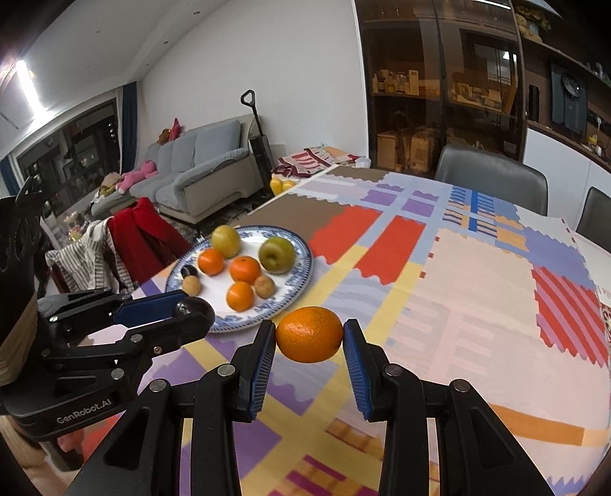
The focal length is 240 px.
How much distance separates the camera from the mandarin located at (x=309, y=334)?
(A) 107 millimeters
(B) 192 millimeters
A
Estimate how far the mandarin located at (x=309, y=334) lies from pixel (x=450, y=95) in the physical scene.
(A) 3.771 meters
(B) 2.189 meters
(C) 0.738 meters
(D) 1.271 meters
D
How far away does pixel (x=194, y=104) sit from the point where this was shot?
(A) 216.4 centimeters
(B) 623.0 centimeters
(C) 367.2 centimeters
A
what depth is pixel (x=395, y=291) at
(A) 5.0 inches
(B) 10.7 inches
B
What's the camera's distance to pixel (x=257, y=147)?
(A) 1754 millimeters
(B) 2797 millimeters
A
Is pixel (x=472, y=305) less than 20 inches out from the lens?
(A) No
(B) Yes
B
